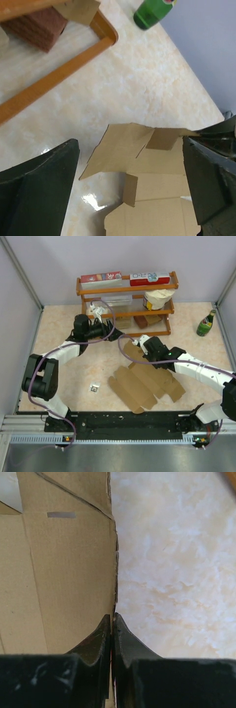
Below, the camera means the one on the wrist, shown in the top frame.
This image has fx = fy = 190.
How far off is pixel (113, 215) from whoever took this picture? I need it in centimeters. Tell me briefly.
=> The distance between the lens and pixel (113, 215) is 31.0cm.
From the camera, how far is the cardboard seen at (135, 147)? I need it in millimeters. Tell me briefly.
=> The cardboard seen at (135, 147) sits 296mm from the camera.
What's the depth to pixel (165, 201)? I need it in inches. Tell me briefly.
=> Relative to the camera, pixel (165, 201) sits at a depth of 15.2in.
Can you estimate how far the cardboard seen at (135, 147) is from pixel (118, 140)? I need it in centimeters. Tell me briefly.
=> The estimated distance from the cardboard seen at (135, 147) to pixel (118, 140) is 4.9cm.
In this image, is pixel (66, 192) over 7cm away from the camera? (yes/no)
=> yes
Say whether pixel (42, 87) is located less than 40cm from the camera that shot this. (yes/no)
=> yes
